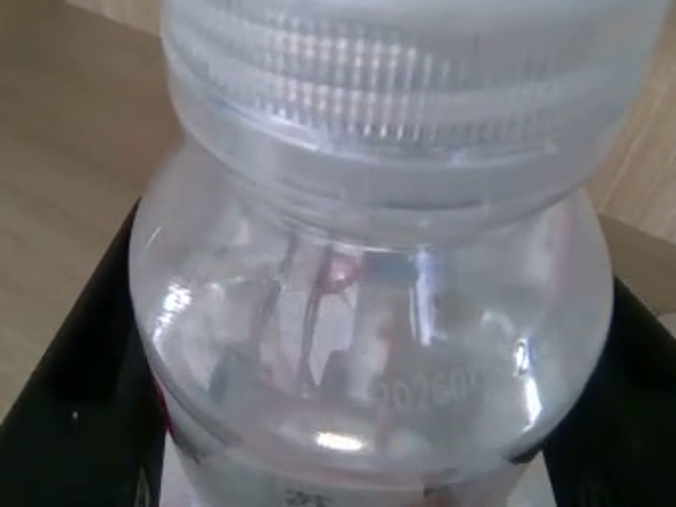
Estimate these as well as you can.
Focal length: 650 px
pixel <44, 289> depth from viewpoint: 377 millimeters
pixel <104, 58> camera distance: 507 millimeters
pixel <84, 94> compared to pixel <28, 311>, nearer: pixel <28, 311>
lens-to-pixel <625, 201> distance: 428 millimeters
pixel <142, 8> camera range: 506 millimeters
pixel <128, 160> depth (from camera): 444 millimeters
